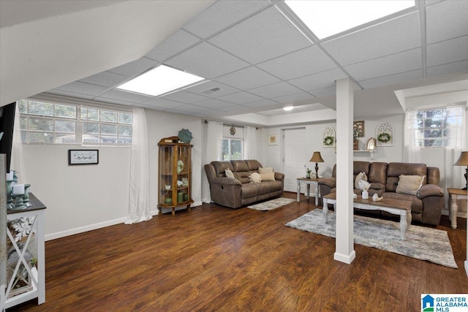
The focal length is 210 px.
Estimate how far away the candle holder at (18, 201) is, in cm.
194.0
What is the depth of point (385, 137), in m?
5.344
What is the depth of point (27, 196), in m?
2.000
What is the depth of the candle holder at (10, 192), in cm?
192.0
